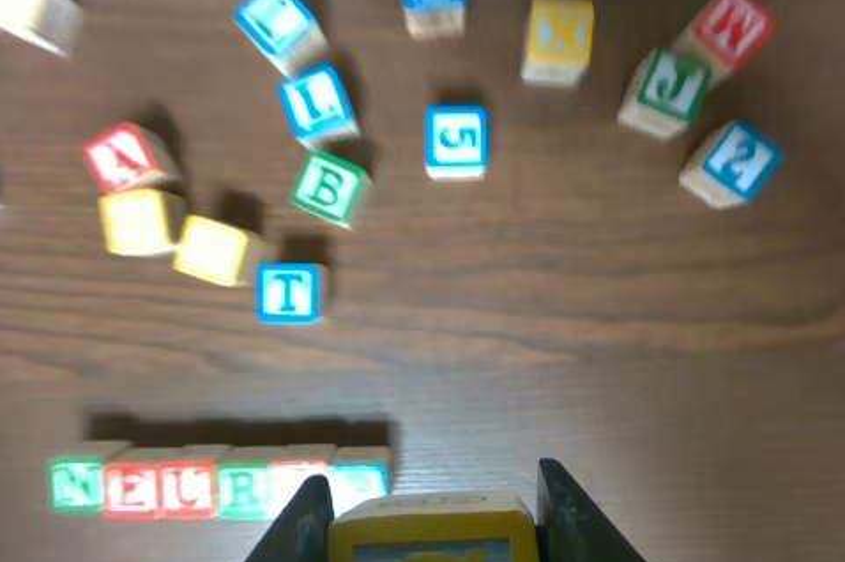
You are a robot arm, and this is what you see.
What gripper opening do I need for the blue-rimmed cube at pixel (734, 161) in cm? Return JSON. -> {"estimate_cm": 3.6}
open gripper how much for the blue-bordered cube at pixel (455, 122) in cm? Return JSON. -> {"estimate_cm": 3.1}
